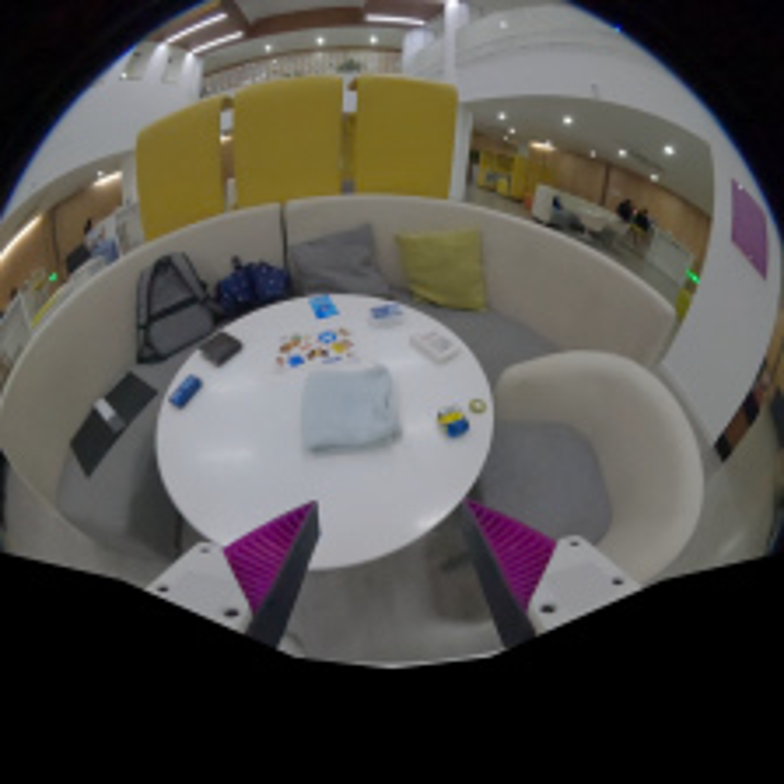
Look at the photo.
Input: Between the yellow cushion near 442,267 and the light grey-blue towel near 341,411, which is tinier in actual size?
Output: the light grey-blue towel
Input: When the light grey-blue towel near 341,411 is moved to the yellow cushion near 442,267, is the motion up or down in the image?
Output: up
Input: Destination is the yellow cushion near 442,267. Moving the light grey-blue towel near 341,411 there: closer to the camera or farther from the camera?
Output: farther
